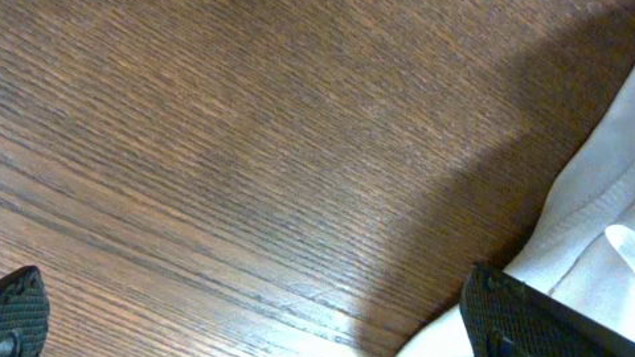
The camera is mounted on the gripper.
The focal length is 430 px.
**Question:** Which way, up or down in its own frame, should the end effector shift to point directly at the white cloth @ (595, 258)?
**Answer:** down

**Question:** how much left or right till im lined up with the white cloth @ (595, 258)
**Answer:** 134 millimeters to the right

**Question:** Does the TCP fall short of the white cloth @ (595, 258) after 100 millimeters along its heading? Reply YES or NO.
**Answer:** NO

